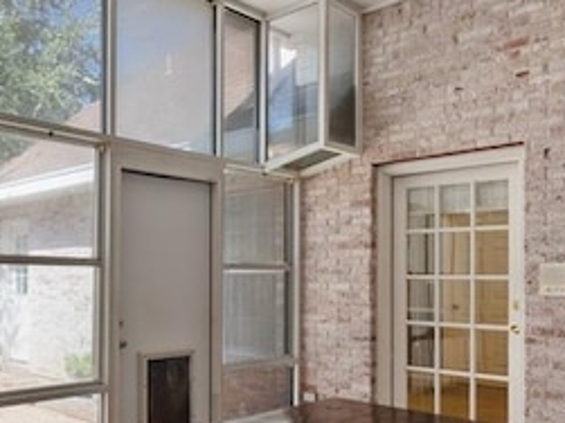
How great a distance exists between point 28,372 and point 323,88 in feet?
9.27

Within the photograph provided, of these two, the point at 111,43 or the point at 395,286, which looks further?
the point at 395,286

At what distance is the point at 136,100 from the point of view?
13.2ft

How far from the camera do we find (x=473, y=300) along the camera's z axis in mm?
4642

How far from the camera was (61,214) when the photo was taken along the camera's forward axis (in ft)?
11.6

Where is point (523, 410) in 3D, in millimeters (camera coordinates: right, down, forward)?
(1454, 1265, 4252)

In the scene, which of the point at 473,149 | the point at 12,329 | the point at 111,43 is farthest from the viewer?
the point at 473,149

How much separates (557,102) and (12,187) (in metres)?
3.23

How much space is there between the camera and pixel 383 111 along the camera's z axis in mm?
4966

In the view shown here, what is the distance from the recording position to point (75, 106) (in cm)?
363

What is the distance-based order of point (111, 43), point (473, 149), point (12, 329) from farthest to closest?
point (473, 149) → point (111, 43) → point (12, 329)

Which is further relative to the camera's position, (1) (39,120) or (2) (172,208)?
(2) (172,208)

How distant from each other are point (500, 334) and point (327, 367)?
49.2 inches

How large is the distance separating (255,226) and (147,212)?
1.17 meters

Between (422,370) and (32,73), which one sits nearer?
(32,73)

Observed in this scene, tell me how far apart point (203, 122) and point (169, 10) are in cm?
78

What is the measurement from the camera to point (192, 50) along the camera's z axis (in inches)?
179

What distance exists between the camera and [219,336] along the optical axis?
14.7 ft

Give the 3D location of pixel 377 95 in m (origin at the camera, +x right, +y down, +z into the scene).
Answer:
(0.63, -0.83, 5.02)

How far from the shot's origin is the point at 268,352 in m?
5.03

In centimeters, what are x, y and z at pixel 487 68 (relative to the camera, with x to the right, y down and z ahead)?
(124, -89, 456)

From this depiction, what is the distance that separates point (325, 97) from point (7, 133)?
7.61 ft

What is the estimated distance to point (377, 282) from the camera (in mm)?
4901
